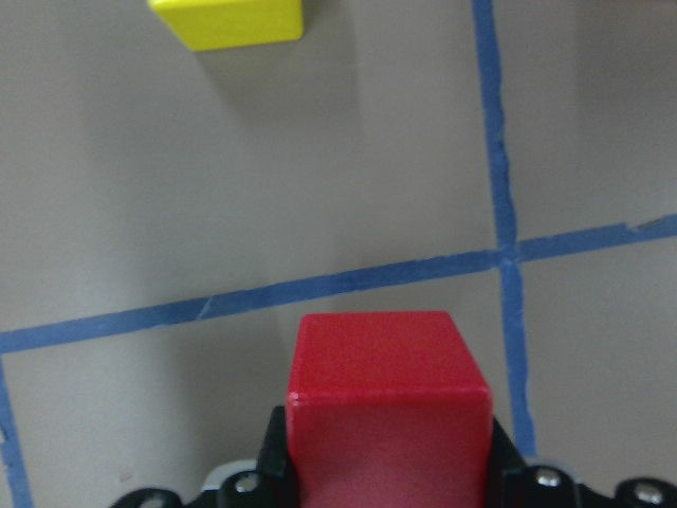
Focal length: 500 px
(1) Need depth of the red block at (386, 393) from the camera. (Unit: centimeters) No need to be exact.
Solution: 12 cm
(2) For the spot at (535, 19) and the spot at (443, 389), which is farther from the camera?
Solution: The spot at (535, 19)
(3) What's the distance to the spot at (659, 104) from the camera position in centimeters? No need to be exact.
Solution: 22 cm
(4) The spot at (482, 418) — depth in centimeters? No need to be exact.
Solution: 12 cm
